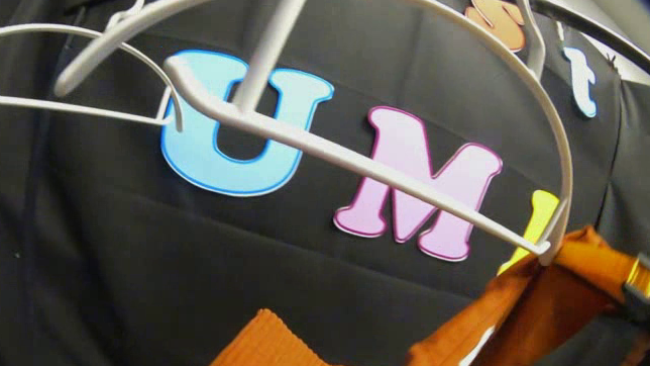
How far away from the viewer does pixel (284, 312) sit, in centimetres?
approximately 66.3 centimetres
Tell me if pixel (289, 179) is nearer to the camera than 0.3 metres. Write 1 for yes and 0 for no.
0
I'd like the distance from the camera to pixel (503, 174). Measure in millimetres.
approximately 714 millimetres
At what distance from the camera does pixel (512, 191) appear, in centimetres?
approximately 72.0 centimetres
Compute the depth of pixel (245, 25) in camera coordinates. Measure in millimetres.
approximately 581 millimetres
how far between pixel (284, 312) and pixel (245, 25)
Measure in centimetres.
approximately 70.6 centimetres
